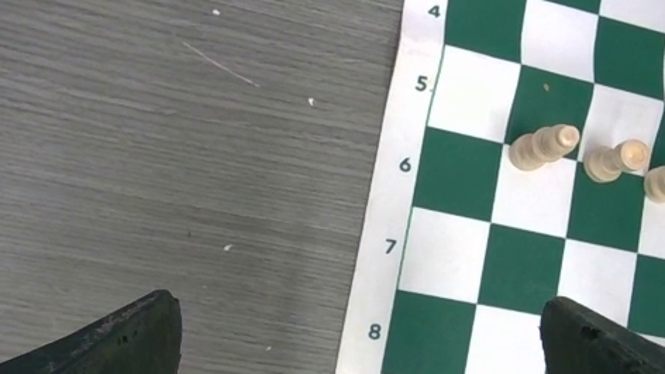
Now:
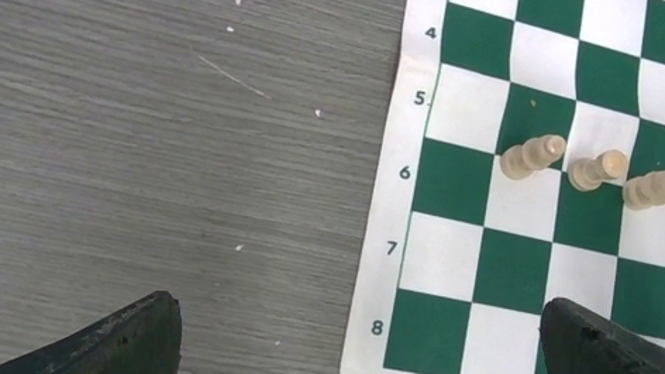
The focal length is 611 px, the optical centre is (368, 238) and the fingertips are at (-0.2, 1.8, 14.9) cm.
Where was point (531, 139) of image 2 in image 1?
[542, 128]
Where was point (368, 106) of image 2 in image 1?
[365, 93]
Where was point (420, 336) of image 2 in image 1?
[421, 340]
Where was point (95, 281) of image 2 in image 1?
[75, 285]
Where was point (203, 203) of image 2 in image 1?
[188, 201]
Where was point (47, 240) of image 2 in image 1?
[25, 242]
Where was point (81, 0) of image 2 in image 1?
out of view
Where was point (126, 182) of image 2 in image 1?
[106, 180]
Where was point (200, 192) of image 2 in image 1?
[186, 189]
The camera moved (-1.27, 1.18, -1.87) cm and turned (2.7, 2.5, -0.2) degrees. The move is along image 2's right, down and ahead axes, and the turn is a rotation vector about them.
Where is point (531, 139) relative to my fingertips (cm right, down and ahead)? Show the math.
Same point in image 1: (542, 128)
Lens distortion: small
With the camera's turn undone = (542, 128) rotated by (-2.7, -2.5, 0.2) degrees = (513, 159)
Parallax in y = 159 − 139 = 20 px
Pixels from centre = 159 − 238 = -79 px
Depth = (focal length × move down − pixels from centre × move ahead) / parallax = (611 × 1.18 − (-79) × (-1.87)) / 20 = (720.98 − 147.73) / 20 = 573.25 / 20 = 28.7 cm
Right of the camera = (x − centre x) × depth / focal length = (531 − 368) × 28.7 / 611 = 7.7 cm
Down from the camera = (y − centre y) × depth / focal length = (139 − 238) × 28.7 / 611 = -4.7 cm
From the fingertips = (right, down, depth) − fingertips = (7.7, -4.7, 28.7) − (-0.2, 1.8, 14.9) = (7.9, -6.5, 13.8) cm
Would the fingertips close on that exact spot? no
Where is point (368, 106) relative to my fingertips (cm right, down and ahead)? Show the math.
Same point in image 1: (365, 93)
Lens distortion: small
With the camera's turn undone = (365, 93) rotated by (-2.7, -2.5, 0.2) degrees = (339, 123)
Parallax in x = 339 − 368 = -29 px
Pixels from centre = 339 − 368 = -29 px
Depth = (focal length × move right − pixels from centre × move ahead) / parallax = (611 × (-1.27) − (-29) × (-1.87)) / (-29) = (-775.97 − 54.23) / (-29) = -830.2 / (-29) = 28.6 cm
Right of the camera = (x − centre x) × depth / focal length = (368 − 368) × 28.6 / 611 = 0.0 cm
Down from the camera = (y − centre y) × depth / focal length = (106 − 238) × 28.6 / 611 = -6.2 cm
From the fingertips = (right, down, depth) − fingertips = (0.0, -6.2, 28.6) − (-0.2, 1.8, 14.9) = (0.2, -8.0, 13.7) cm
Would the fingertips close on that exact spot? no
